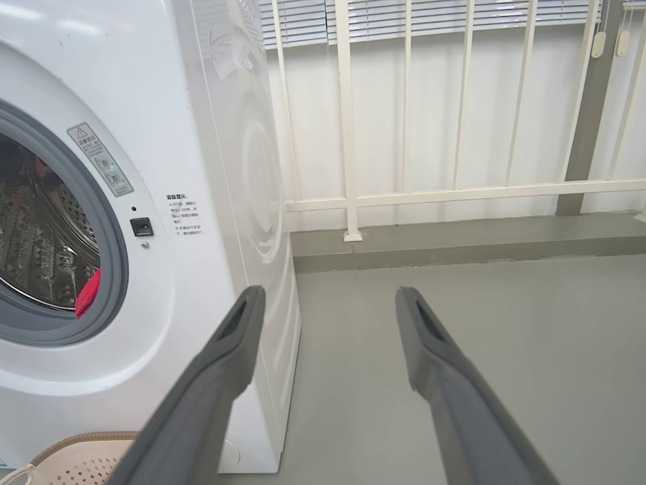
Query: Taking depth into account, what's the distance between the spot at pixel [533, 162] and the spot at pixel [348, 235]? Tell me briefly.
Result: Around 0.81 m.
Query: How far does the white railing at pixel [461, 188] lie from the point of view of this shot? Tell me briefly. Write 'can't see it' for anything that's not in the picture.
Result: Roughly 1.32 m from the viewpoint.
